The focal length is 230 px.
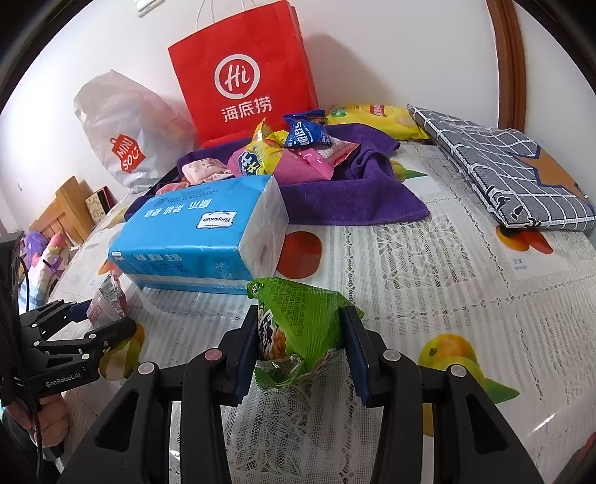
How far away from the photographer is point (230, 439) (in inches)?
3.61

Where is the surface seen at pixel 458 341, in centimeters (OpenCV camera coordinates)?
(9.6, 5.4, 11.1)

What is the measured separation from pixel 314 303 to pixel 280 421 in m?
0.07

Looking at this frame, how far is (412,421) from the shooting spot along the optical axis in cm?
4.3

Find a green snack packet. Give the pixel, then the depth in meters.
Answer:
[298,324], 0.087 meters

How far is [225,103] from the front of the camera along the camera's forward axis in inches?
12.76

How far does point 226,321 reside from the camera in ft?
0.51

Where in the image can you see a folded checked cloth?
(502,174)

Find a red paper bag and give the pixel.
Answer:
[245, 82]

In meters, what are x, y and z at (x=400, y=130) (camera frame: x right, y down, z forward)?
(0.164, -0.206, 0.320)

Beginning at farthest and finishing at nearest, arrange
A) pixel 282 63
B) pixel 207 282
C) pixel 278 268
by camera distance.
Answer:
1. pixel 282 63
2. pixel 278 268
3. pixel 207 282

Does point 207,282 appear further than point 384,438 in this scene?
Yes

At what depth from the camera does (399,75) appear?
33.7 centimetres

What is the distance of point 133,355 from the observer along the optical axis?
14.0 centimetres

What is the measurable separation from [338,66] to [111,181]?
0.84m

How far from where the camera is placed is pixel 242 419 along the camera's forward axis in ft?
0.33

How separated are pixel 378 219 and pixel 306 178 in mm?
83

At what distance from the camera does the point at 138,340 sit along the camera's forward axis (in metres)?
0.15

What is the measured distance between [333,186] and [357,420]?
0.17m

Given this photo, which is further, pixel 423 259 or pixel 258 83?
pixel 258 83
